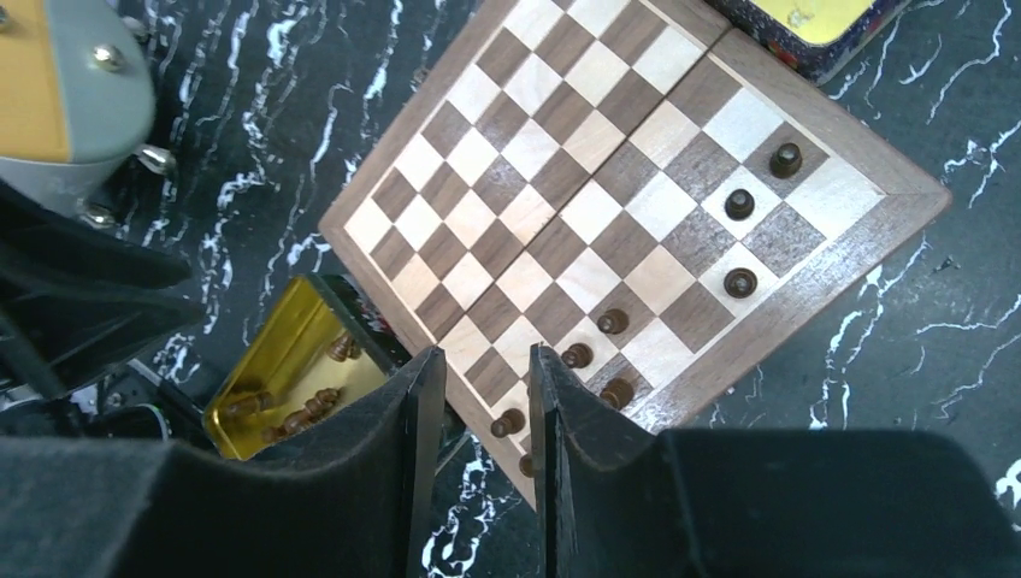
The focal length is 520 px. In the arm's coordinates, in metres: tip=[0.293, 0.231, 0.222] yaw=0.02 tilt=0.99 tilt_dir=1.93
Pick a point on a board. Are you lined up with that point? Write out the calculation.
Board: at (526, 217)
Spot straight below the gripper: (628, 333)
Error right in the picture ≈ -0.064 m
Error up in the picture ≈ 0.074 m
Picture right, in the arm's axes = (cos(yaw), sin(yaw)) = (cos(0.02), sin(0.02)) = (1.000, 0.020)
Picture up, in the arm's axes = (-sin(yaw), cos(yaw)) = (-0.020, 1.000)
Move = error right · picture right + error up · picture up = -0.064 · (1.000, 0.020) + 0.074 · (-0.020, 1.000) = (-0.065, 0.073) m
Goal = tip + move = (0.293, 0.231) + (-0.065, 0.073) = (0.228, 0.304) m
Distance to move = √((-0.065)² + 0.073²) = 0.098 m
Lined up (within 0.02 m)? 0.098 ≥ 0.02, so no
